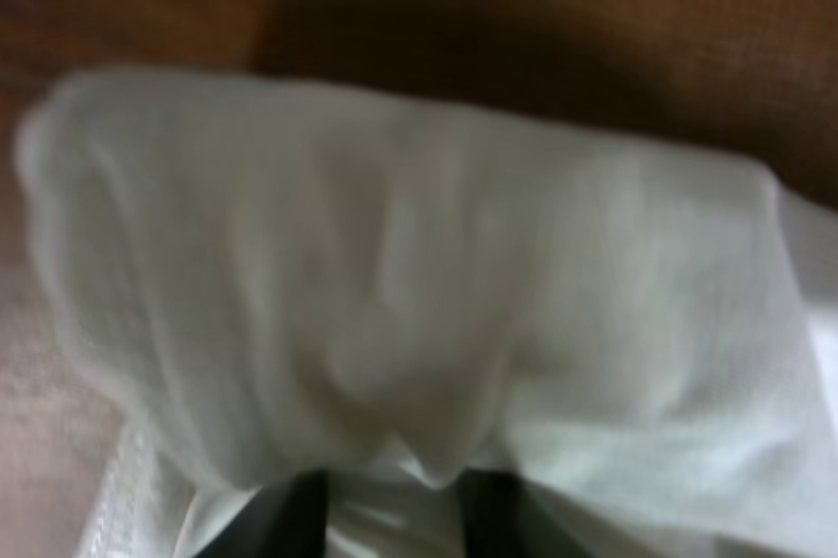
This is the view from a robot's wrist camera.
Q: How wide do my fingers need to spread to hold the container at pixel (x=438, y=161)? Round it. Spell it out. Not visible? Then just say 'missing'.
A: missing
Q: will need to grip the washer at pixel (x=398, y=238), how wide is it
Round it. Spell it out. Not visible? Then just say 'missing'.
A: missing
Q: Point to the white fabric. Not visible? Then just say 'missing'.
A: (x=412, y=315)
